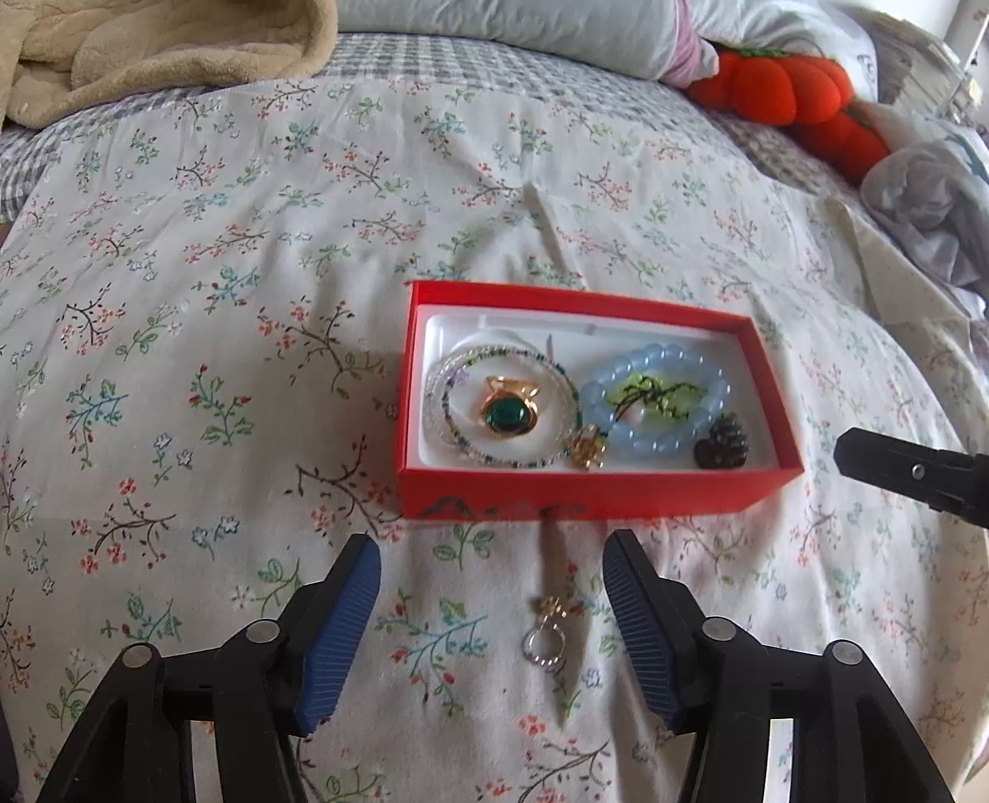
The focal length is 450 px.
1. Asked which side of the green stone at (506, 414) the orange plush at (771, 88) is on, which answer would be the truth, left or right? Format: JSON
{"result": "right"}
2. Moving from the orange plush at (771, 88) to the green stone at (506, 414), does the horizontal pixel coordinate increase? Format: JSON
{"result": "no"}
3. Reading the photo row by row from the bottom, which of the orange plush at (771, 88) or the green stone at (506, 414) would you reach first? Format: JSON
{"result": "the green stone"}
